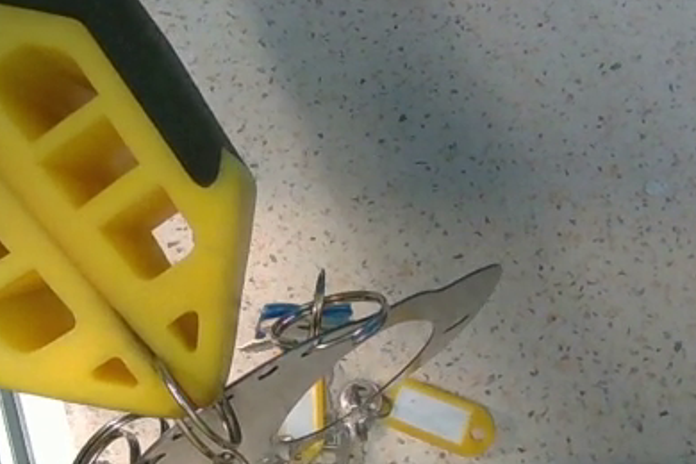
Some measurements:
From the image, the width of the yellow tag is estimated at 1 inch.
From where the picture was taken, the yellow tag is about 11 inches away.
